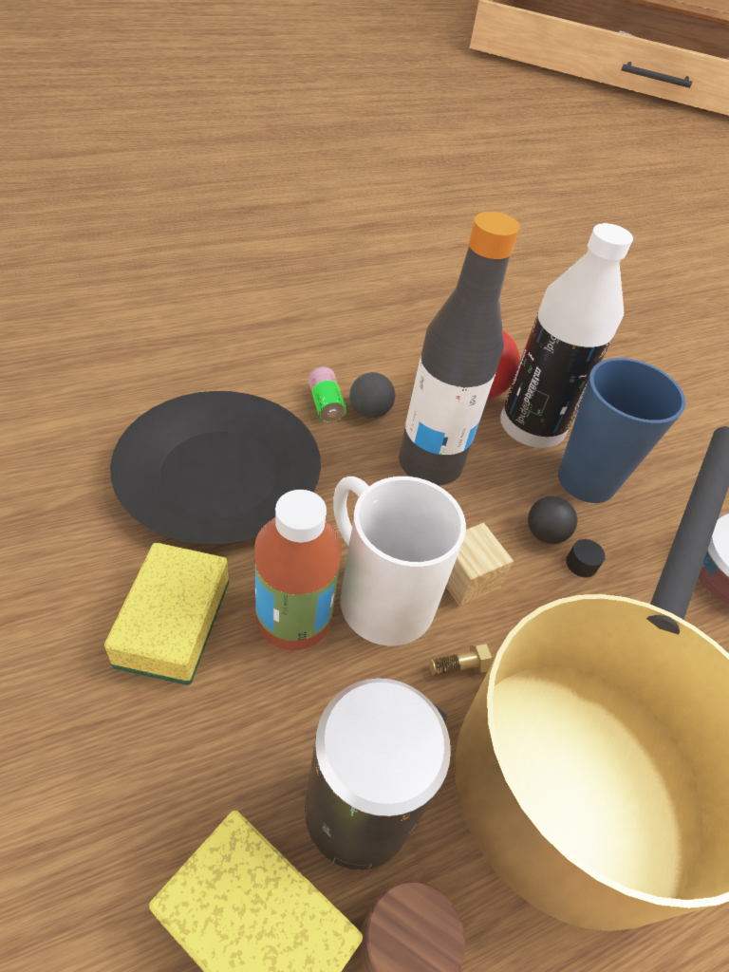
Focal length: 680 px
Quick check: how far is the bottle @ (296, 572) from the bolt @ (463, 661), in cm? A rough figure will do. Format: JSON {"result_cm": 15}
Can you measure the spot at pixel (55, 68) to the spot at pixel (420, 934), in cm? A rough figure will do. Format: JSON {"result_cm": 128}
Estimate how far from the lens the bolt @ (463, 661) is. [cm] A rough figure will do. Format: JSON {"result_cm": 48}
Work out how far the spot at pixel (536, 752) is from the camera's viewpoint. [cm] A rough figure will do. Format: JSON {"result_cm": 45}
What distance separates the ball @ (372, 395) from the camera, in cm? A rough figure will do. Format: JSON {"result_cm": 61}
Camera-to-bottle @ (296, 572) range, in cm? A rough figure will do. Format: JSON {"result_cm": 41}
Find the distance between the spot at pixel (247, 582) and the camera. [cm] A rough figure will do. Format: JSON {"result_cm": 51}
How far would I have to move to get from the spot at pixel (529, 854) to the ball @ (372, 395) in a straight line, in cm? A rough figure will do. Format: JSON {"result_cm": 39}
